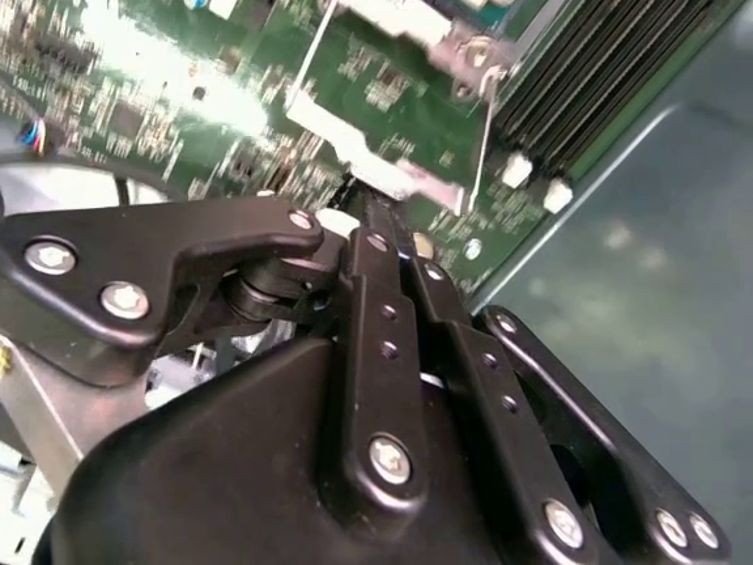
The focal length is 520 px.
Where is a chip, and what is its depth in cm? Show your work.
Position in the image: (127, 119)
Edges: (111, 112), (140, 127)
Size in pixels = √((140 − 111)² + (127 − 112)²) = 33 px
Physical size ≈ 1.1 cm
Distance = focal length × physical size ÷ size in pixels = 520 × 1.1 ÷ 33 = 17.3 cm
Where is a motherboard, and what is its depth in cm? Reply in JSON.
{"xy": [158, 51], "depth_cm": 17.9}
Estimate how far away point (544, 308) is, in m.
0.197
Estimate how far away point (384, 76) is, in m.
0.185
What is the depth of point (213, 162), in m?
0.201
